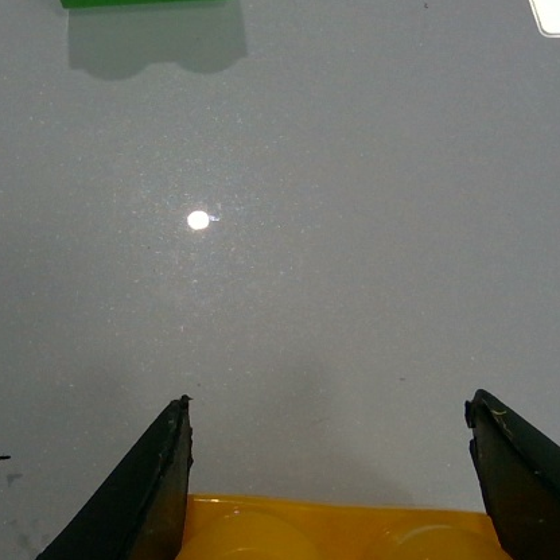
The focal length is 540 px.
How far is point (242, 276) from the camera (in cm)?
15.8
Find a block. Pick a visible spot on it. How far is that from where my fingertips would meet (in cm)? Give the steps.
Where the fingertips would meet: at (313, 396), depth ≈ 10.2 cm
Block: at (342, 552), depth ≈ 8.0 cm
Forward = object depth - fingertip depth = 8.0 - 10.2 = -2.2 cm
Right of the fingertips ≈ 0.3 cm
Down from the fingertips ≈ 1.9 cm
Total distance = √(forward² + right² + down²) = √((-2.2)² + 0.3² + 1.9²) = 2.9 cm
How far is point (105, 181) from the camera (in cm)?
16.9
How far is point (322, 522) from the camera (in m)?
0.082
